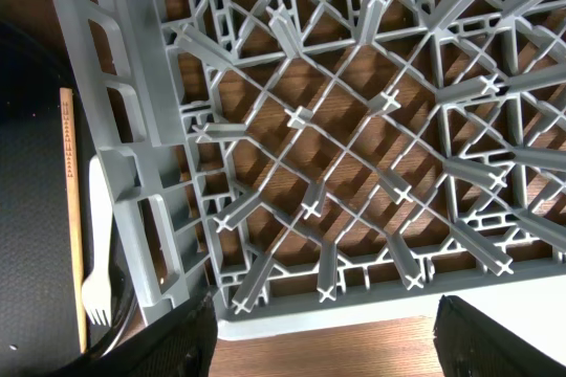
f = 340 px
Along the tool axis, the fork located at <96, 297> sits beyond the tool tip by 6.5 inches.
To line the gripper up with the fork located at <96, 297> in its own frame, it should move 8.2 inches left and 5.8 inches down.
